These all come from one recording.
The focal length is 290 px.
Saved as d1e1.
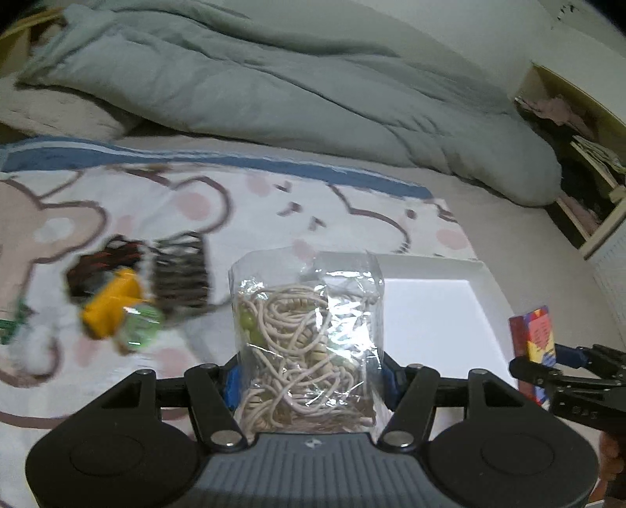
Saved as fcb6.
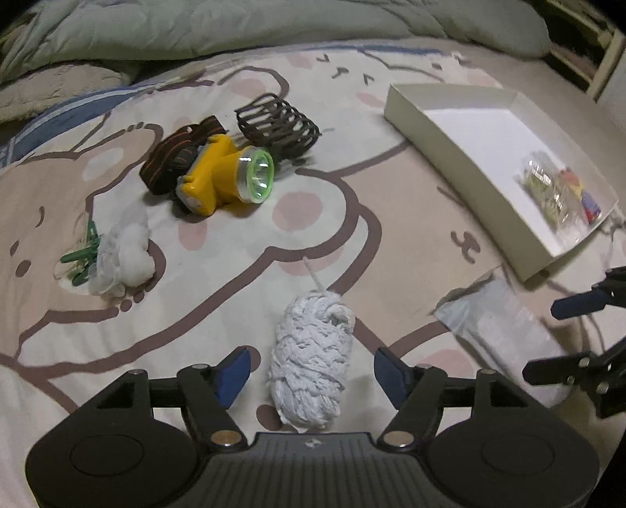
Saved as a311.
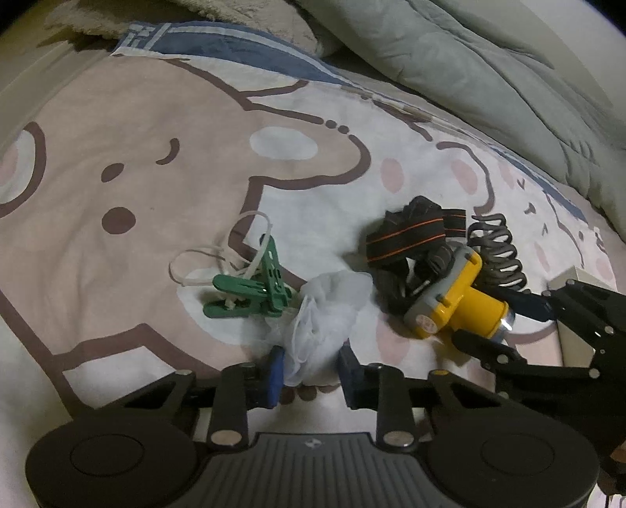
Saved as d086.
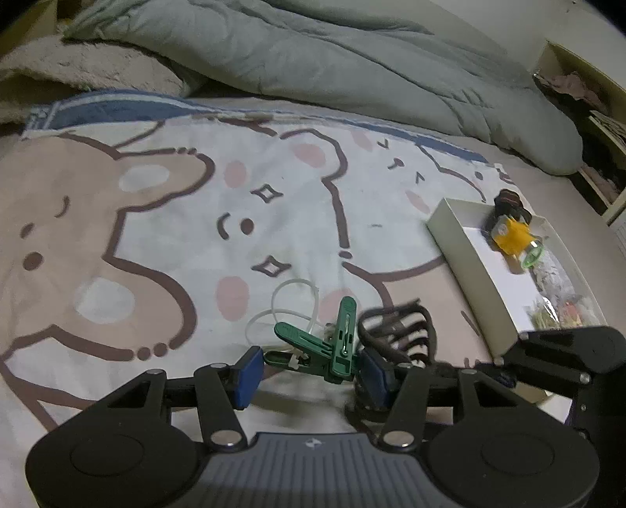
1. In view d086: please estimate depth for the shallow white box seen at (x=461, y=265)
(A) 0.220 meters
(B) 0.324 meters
B
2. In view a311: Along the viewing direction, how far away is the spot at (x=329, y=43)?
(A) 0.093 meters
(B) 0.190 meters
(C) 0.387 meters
C
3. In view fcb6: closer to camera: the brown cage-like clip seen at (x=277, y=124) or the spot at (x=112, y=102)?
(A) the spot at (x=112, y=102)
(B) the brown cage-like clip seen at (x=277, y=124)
B
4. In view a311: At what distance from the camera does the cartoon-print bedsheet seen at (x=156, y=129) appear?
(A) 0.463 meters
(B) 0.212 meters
B
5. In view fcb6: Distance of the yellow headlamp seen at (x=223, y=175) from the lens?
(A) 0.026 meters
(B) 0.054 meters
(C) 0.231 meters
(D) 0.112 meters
C
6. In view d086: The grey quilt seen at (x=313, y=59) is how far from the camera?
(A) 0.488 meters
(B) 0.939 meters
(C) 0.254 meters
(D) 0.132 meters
A
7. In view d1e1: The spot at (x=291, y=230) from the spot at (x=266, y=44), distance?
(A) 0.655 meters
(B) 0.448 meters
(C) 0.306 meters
A
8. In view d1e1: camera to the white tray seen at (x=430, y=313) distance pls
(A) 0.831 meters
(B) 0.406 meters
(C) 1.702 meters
B
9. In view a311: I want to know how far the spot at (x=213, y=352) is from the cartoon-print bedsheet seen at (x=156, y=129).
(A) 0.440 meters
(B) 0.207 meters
B
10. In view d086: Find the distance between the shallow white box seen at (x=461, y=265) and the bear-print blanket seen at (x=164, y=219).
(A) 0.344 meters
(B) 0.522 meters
A
